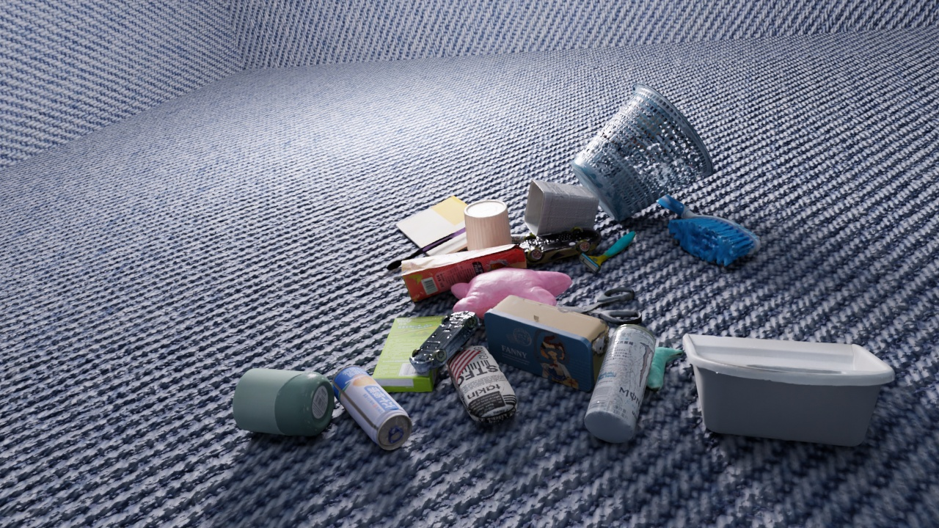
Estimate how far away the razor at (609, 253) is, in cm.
118.5
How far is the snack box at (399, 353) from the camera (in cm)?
98.6
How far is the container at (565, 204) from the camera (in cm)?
127.2
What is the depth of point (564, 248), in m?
1.186
